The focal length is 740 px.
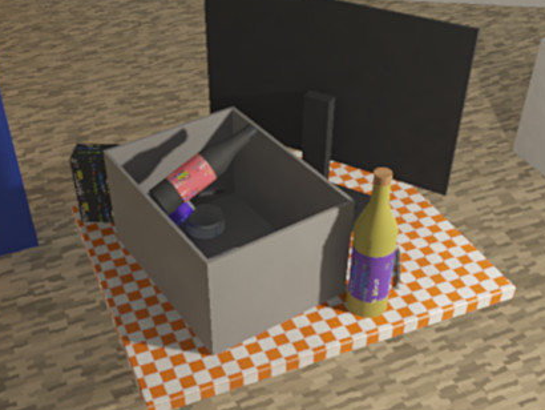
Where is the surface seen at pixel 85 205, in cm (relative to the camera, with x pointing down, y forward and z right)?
(0.1, 157.8, -40.4)

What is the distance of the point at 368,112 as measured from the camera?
145.9cm

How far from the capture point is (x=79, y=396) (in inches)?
88.65

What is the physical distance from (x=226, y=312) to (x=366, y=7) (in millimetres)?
592

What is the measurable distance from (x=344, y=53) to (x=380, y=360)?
126.9 centimetres

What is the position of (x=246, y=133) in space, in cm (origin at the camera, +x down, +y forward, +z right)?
(-13.4, 140.8, -5.0)

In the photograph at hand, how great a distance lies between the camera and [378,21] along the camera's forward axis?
1.349 m

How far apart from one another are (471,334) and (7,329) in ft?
5.162

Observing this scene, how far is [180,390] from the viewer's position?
124.0 centimetres

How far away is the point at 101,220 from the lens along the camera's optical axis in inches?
63.01

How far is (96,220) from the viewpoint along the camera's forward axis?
1601mm

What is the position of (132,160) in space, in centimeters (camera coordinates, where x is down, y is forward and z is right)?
(-9.0, 147.6, -28.2)

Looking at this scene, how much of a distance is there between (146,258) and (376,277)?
44.7 cm

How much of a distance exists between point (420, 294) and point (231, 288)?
0.407 m

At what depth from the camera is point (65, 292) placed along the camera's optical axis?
2623mm

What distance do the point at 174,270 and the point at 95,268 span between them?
253mm

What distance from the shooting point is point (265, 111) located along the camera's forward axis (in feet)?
5.209

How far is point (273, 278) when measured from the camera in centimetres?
128.7
